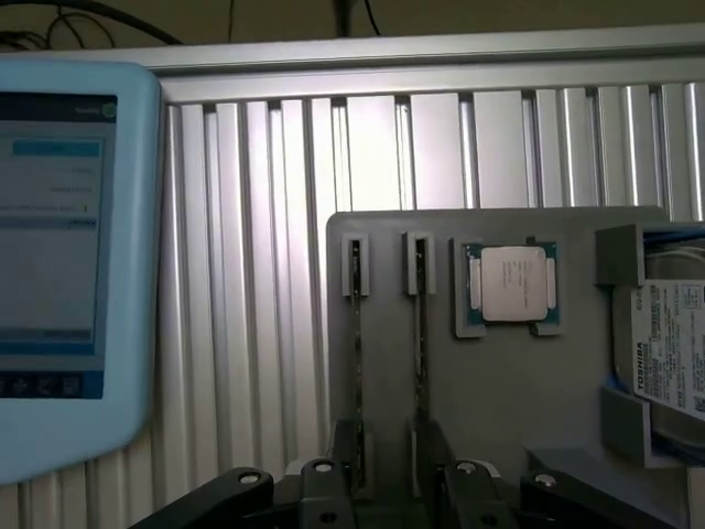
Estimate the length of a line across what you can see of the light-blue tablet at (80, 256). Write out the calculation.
Physical size: about 21.3 cm
Opposite edges: (80, 62), (80, 460)
Size in pixels = 460 - 62 = 398 px
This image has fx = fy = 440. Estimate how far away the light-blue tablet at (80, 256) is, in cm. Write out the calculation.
Distance = focal length * physical size / size in pixels = 440 * 21.3 / 398 = 23.5 cm
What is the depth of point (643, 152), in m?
0.270
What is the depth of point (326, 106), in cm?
26.9
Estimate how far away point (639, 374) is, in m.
0.229
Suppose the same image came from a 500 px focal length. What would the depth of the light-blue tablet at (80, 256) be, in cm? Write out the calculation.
Distance = focal length * physical size / size in pixels = 500 * 21.3 / 398 = 26.8 cm
